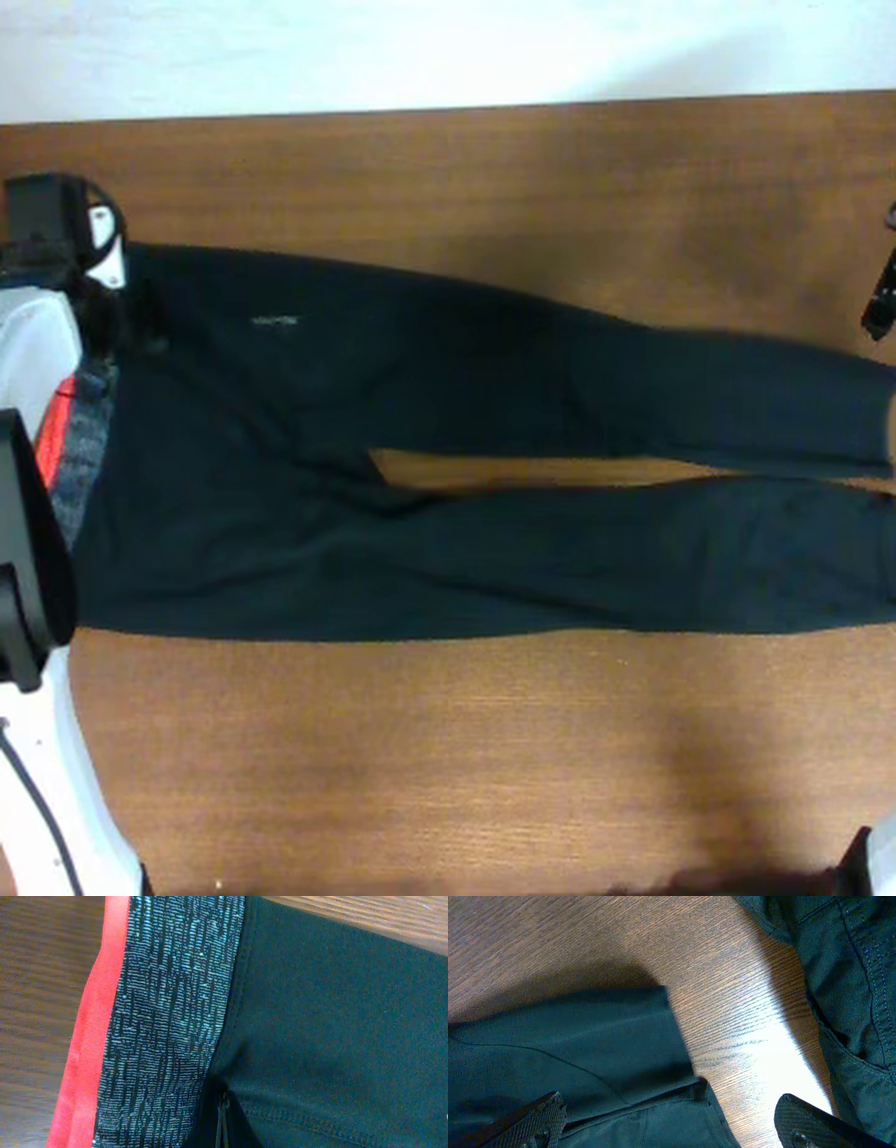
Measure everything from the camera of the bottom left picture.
Operator: gripper-frame offset to the waistband near 168,1015? Give it in meters. Just the number. Positive means right and up and forward.
Robot: (-0.023, 0.032, 0.017)
